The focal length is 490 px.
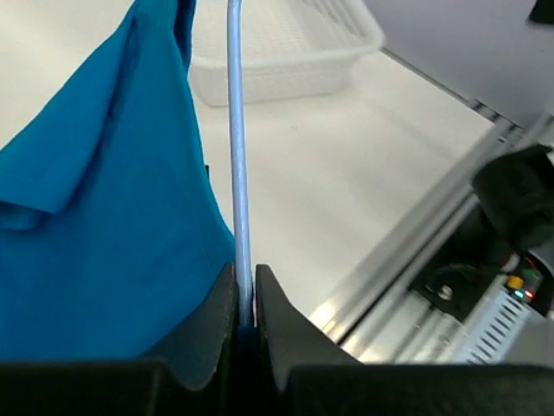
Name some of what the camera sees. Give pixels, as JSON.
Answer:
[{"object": "wire hanger", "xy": [236, 135]}, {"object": "blue t-shirt", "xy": [79, 236]}]

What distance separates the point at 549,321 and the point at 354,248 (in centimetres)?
22.6

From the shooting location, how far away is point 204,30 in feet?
2.422

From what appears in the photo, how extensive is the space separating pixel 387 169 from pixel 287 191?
0.142m

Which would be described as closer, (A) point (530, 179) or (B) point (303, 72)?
(A) point (530, 179)

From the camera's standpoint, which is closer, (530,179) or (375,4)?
(530,179)

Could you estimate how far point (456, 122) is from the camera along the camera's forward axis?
716 mm

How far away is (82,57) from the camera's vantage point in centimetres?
67.2

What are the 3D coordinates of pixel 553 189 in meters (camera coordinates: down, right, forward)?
(-0.017, 0.253, 0.455)

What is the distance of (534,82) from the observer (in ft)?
2.412

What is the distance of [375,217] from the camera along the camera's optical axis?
0.592 m

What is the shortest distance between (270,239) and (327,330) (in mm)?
118

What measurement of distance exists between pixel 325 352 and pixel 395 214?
53.5cm

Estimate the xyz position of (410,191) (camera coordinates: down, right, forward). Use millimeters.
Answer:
(-21, 168, 625)

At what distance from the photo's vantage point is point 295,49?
745mm

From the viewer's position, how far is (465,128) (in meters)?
0.710

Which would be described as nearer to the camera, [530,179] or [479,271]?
[530,179]

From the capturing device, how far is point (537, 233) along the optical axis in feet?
1.530
